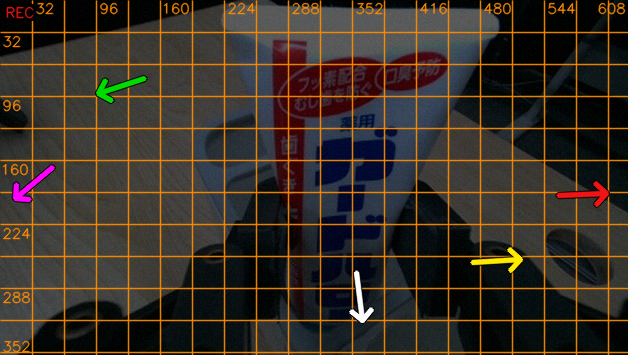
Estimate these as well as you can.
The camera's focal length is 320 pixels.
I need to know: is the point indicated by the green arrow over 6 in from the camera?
Yep
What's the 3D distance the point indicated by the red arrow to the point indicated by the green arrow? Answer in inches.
65.5
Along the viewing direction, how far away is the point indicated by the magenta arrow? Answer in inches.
9.8
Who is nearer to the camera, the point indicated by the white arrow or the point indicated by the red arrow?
point indicated by the white arrow
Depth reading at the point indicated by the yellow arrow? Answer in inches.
2.6
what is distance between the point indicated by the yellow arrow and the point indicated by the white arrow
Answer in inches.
1.7
